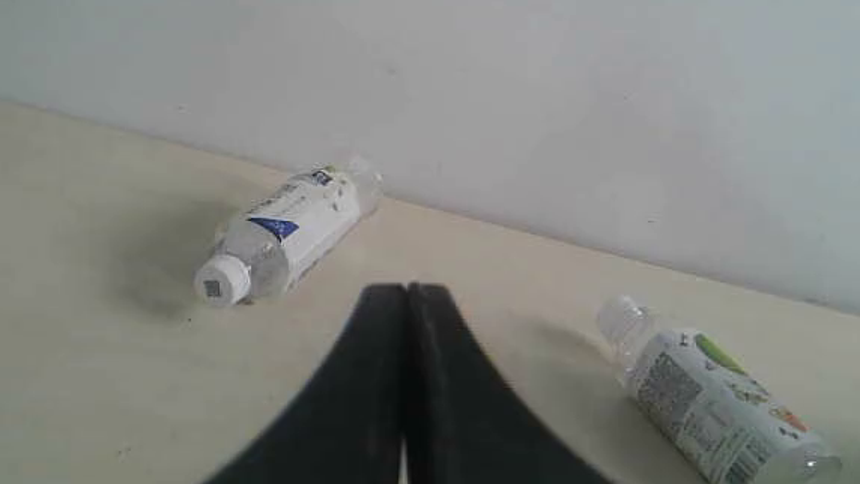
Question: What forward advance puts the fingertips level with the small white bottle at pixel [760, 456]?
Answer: About 0.260 metres along the axis.

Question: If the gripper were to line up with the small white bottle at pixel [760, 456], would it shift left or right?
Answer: My answer: right.

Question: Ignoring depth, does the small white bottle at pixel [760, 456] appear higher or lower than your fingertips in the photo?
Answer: In the photo, the small white bottle at pixel [760, 456] appears lower than the fingertips.

